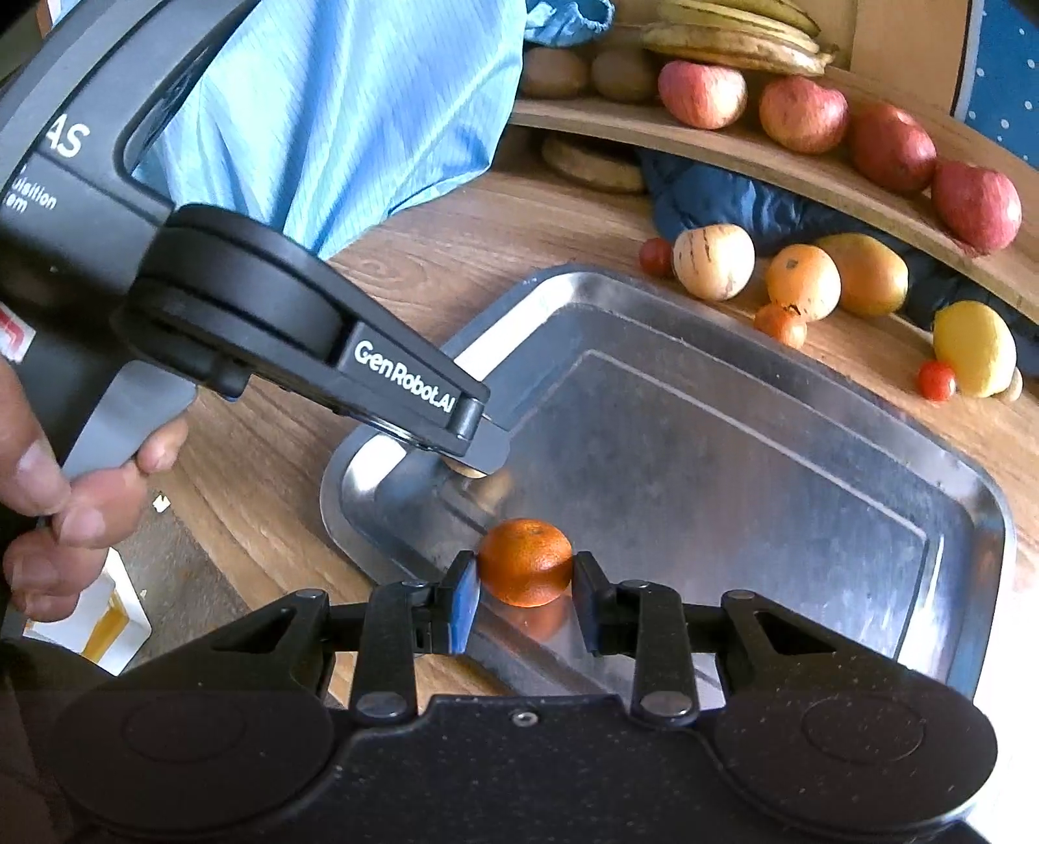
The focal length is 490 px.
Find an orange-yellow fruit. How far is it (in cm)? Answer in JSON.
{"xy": [525, 558], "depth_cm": 13.0}
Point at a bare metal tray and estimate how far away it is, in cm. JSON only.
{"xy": [694, 452], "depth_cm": 20.4}
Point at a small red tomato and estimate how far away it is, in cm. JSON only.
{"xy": [936, 379], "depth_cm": 19.7}
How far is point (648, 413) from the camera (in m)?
0.217
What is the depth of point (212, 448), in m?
0.227
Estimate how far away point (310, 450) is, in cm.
22.2
